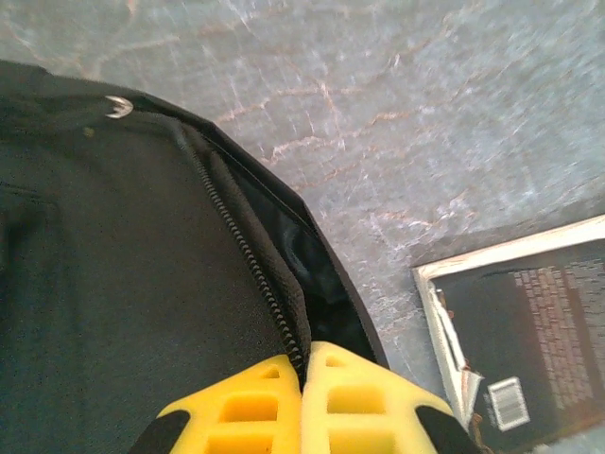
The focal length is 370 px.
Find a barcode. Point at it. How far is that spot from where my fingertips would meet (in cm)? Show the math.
Where the fingertips would meet: at (302, 365), depth ≈ 9.4 cm
Barcode: at (509, 404), depth ≈ 25.5 cm
Ahead = object depth - fingertip depth = 25.5 - 9.4 = 16.1 cm
Right of the fingertips ≈ 14.5 cm
Down from the fingertips ≈ 8.7 cm
Distance = √(ahead² + right² + down²) = √(16.1² + 14.5² + 8.7²) = 23.3 cm
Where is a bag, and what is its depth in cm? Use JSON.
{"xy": [164, 267], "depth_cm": 18.6}
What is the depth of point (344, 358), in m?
0.083
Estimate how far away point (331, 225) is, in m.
0.268
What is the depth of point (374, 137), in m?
0.284
